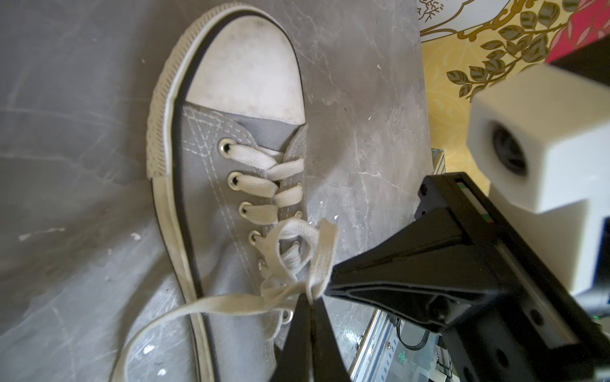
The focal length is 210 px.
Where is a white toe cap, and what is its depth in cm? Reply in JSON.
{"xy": [246, 68], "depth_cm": 10.2}
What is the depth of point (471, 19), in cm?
39.6
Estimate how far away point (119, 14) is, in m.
0.099
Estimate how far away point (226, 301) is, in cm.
10.6
